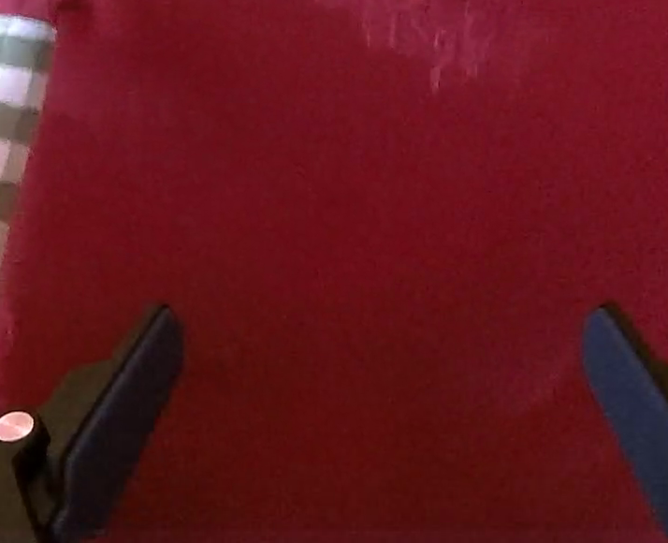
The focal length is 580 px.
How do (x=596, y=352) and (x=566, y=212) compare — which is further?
(x=566, y=212)

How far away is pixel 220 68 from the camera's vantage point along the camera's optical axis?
186mm

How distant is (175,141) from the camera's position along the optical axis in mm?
171

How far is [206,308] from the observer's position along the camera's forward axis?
0.154m

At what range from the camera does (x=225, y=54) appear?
0.619 feet

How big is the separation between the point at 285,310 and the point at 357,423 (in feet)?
0.120

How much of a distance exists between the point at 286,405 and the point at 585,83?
0.190 m

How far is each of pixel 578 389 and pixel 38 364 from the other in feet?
0.513

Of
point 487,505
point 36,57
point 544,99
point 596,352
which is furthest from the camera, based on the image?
point 544,99

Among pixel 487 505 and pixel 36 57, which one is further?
pixel 36 57

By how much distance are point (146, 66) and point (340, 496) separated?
145mm

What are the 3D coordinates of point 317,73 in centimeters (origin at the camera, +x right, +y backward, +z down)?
(-0.6, -19.6, -6.9)

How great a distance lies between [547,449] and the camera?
0.161 meters

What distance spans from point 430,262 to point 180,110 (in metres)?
0.093

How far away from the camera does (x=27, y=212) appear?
14.9 centimetres

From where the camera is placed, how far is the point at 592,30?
251 mm

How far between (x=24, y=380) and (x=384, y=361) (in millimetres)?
96

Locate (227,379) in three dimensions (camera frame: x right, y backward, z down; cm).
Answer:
(-2.7, -14.8, 2.9)

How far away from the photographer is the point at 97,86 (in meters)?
0.171

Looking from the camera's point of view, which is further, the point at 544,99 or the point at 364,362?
the point at 544,99

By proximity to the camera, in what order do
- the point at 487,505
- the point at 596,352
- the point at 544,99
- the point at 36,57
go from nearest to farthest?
the point at 596,352 < the point at 487,505 < the point at 36,57 < the point at 544,99

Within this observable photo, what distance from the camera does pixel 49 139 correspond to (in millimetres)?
160

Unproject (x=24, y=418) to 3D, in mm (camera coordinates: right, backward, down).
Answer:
(-47, -79, 24)
